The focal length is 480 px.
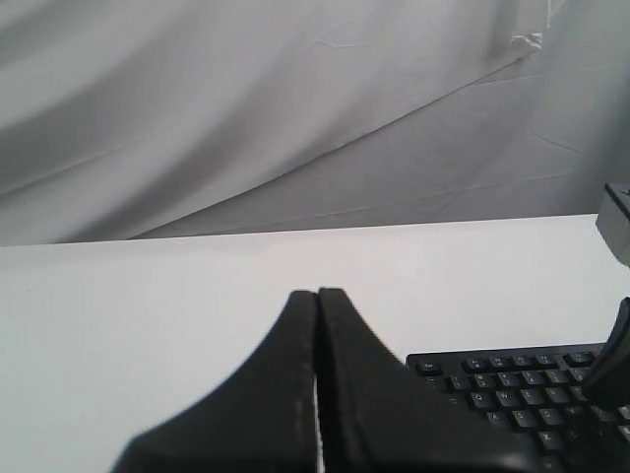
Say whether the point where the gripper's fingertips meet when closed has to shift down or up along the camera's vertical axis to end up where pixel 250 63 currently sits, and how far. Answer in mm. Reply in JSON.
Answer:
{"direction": "up", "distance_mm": 235}

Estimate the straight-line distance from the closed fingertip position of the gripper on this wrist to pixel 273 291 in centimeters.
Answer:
28.3

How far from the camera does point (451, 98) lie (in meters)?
0.67

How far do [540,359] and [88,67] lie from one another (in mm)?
645

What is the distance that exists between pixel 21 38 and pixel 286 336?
2.348 feet

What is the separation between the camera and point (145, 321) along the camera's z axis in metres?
0.38

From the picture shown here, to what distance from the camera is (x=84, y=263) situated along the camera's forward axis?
46.1cm

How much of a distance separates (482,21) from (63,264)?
22.16 inches

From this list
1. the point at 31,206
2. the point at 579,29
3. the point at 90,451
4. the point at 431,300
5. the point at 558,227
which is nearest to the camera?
the point at 90,451

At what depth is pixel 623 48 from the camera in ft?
2.11

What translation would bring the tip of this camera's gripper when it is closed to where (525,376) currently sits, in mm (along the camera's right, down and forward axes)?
(115, 58, 151)

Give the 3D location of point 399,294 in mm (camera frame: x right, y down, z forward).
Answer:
(66, 61, 374)

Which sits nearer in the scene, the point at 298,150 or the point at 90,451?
the point at 90,451

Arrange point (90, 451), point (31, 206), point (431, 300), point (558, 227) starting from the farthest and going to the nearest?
point (31, 206) → point (558, 227) → point (431, 300) → point (90, 451)

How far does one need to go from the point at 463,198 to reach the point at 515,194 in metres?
0.08

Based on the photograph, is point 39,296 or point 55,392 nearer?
point 55,392

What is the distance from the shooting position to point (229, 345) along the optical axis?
1.155 ft

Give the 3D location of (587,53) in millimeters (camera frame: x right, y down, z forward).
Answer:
(362, -212, 647)

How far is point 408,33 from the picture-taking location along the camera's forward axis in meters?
0.63

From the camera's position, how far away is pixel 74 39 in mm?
646

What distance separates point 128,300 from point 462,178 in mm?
514

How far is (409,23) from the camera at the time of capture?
62.1 cm

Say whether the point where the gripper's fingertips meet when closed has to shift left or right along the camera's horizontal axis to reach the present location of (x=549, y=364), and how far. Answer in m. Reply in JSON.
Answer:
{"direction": "right", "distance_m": 0.131}

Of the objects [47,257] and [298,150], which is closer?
[47,257]

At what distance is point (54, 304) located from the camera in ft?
1.37

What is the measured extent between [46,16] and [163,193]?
0.28 meters

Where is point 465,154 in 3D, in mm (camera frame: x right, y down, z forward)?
(222, -88, 712)
